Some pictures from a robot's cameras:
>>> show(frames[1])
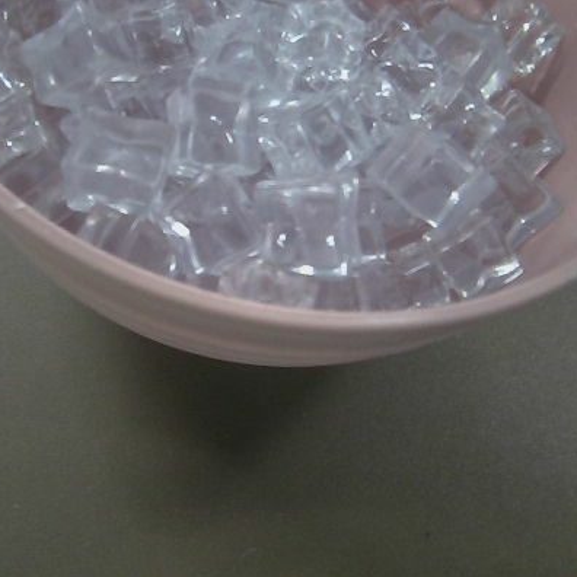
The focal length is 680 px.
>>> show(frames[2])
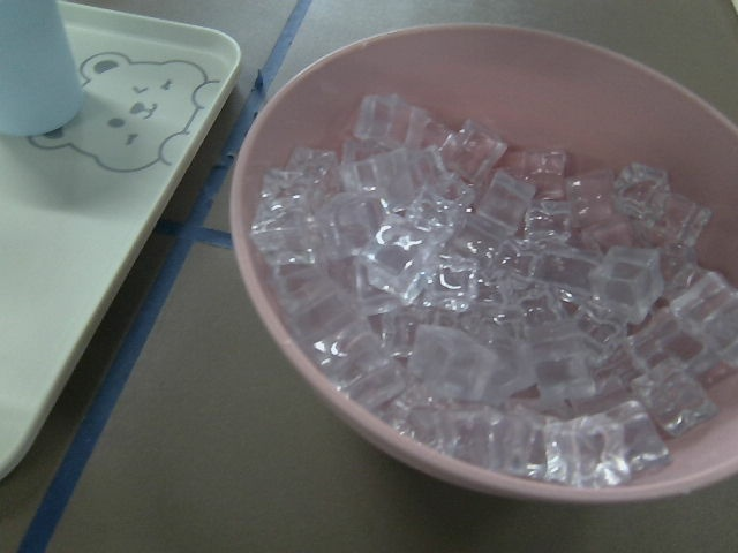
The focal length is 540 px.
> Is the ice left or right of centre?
Right
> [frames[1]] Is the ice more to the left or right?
Left
